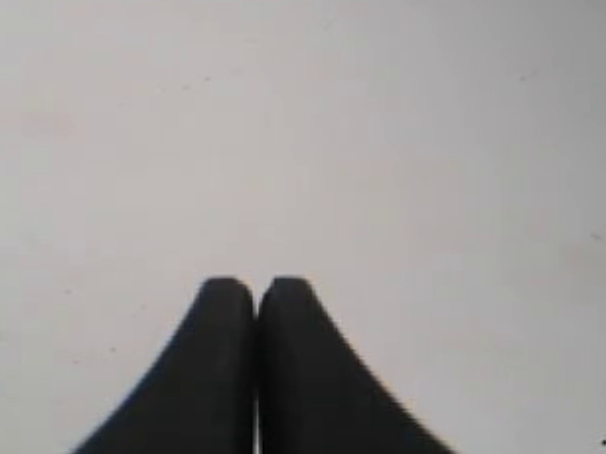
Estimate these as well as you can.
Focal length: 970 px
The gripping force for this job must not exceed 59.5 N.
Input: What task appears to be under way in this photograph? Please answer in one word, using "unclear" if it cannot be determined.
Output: Unclear
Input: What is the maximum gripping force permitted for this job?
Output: The maximum permitted gripping force is 59.5 N.
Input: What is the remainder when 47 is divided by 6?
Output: The remainder is 5.
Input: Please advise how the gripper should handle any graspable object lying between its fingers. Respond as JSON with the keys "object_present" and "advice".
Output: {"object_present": false, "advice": "No graspable object is visible between the fingers, so no grasp should be attempted."}
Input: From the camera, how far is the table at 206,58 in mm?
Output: approximately 528 mm
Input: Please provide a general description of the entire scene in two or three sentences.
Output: The view is filled by a pale, off-white surface marked with a few small dark specks. Two dark gripper fingers extend upward from the bottom edge and sit close together. No distinct object is being held or is clearly visible on the surface.
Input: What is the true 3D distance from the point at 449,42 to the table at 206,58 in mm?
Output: approximately 135 mm
